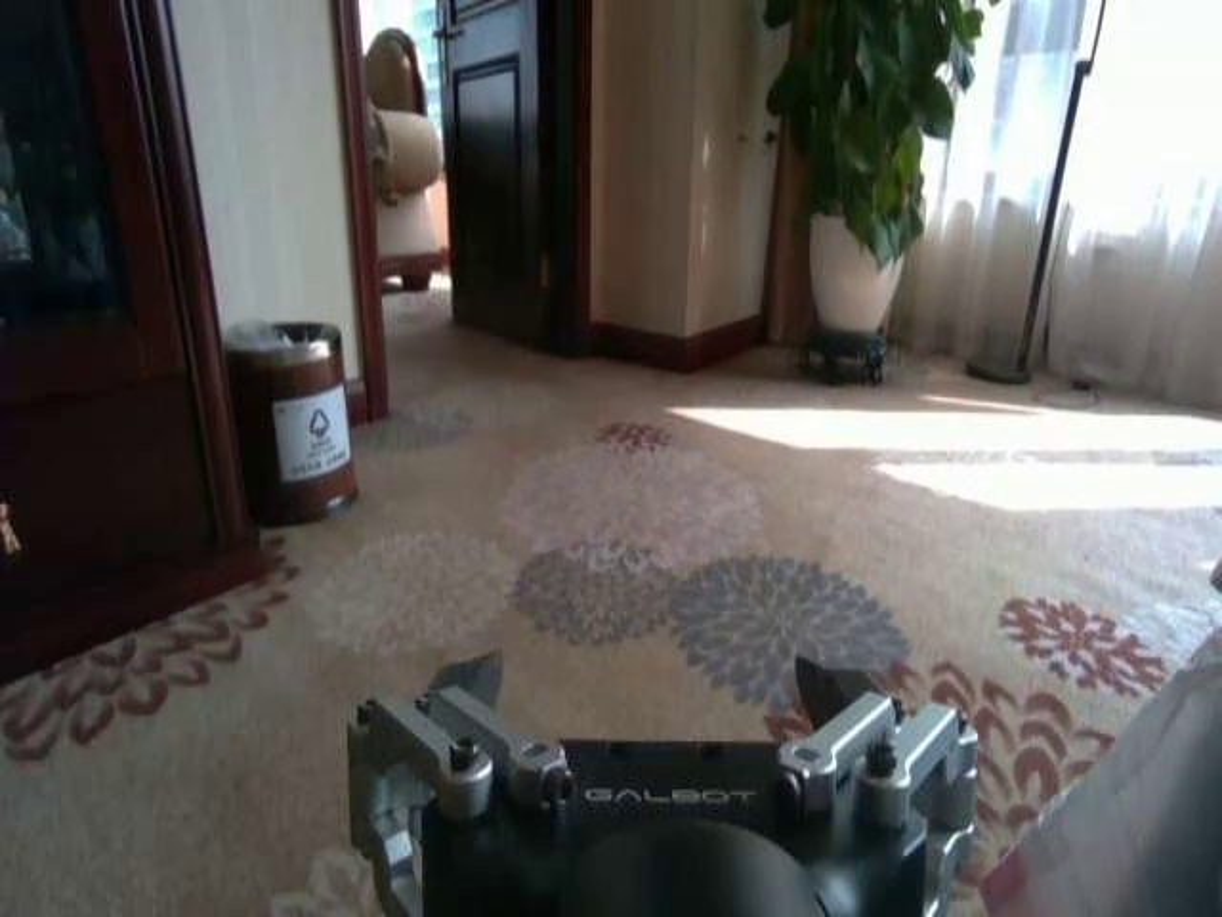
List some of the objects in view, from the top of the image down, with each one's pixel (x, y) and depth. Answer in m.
- dark wooden door: [491, 52], 2.362 m
- green potted plant: [877, 77], 1.770 m
- upholstered armchair: [405, 149], 3.167 m
- white sheer curtain: [963, 291], 2.427 m
- white sheer curtain: [1135, 293], 2.085 m
- dark wooden door: [86, 295], 0.837 m
- white plastic bag: [256, 335], 1.190 m
- black plant stand: [841, 356], 2.106 m
- black floor lamp: [1018, 373], 2.170 m
- brown trash can: [289, 400], 1.135 m
- dark wood cabinet: [121, 478], 0.890 m

